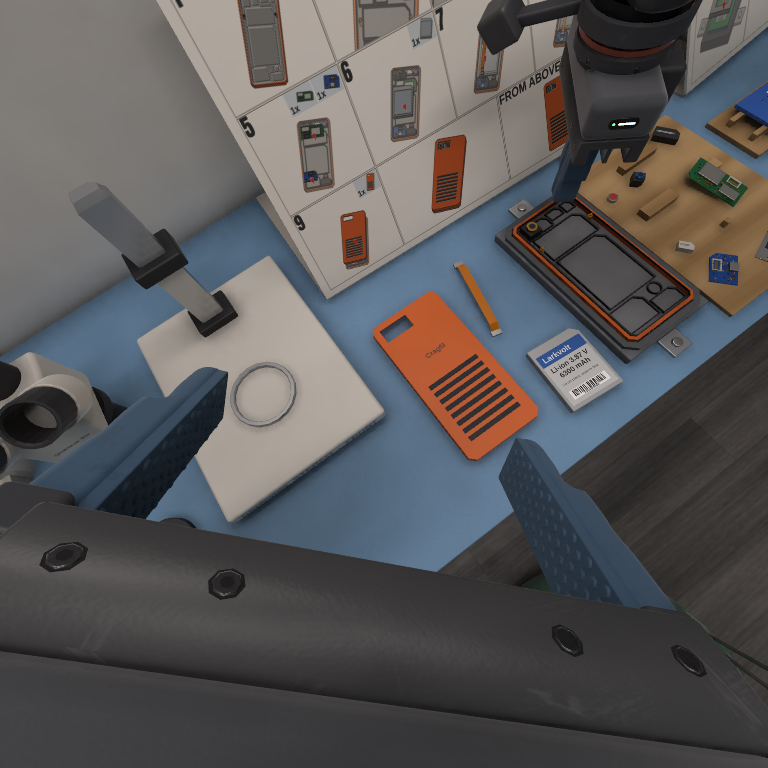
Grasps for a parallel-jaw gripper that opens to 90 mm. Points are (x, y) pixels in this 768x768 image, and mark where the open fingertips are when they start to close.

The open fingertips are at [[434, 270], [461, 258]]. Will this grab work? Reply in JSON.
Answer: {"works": false, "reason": "slips"}

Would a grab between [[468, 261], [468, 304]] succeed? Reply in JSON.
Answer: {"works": false, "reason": "slips"}

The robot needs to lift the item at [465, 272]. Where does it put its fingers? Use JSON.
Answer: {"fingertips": [[463, 302], [489, 291]]}

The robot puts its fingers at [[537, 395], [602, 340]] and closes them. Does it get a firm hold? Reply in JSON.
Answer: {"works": false, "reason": "blocked"}

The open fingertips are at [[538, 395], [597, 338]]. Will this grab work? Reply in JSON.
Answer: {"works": false, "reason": "blocked"}

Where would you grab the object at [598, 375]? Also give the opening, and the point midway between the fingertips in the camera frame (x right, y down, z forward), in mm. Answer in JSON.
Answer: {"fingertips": [[547, 333], [597, 408]], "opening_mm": 89, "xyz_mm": [187, -14, 391]}

